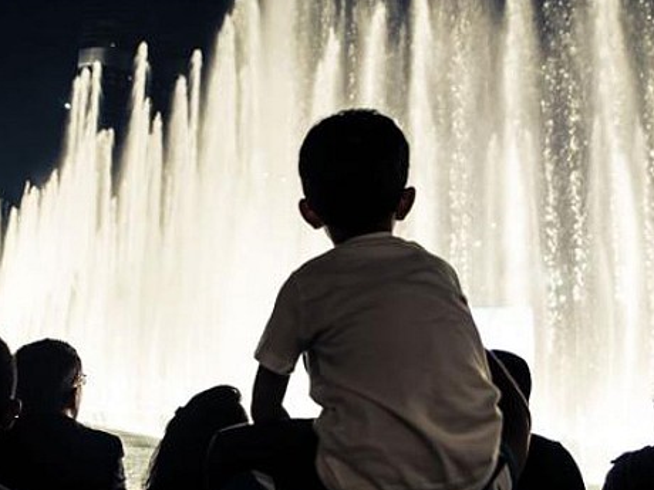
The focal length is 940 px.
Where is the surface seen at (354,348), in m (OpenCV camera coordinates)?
(0.05, 0.20, 1.77)

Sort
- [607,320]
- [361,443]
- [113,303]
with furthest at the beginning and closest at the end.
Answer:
[113,303] > [607,320] > [361,443]

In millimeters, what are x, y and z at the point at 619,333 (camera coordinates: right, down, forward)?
(5797, 1759, 18949)

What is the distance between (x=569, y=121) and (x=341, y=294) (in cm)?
1981

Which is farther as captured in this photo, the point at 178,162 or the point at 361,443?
the point at 178,162

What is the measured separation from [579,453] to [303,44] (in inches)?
425

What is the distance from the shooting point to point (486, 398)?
1.76 metres

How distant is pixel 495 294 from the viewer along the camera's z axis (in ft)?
68.3

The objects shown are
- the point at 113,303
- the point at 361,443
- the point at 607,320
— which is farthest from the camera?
the point at 113,303

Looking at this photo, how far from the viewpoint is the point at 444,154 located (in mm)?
20420

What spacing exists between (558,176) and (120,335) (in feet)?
37.7

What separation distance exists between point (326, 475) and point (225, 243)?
1920 cm

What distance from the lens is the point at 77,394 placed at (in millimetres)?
3838

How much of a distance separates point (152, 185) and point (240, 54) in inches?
170

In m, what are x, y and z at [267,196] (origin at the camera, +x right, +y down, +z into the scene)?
(-1.31, -1.07, 20.69)

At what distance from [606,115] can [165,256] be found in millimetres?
10408

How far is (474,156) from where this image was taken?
67.5 ft

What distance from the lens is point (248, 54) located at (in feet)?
69.6

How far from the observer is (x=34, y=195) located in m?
27.7

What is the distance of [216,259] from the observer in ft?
68.5

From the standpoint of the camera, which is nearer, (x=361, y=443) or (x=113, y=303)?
(x=361, y=443)

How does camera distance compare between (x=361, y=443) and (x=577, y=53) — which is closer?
(x=361, y=443)

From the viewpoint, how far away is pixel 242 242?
20.5m
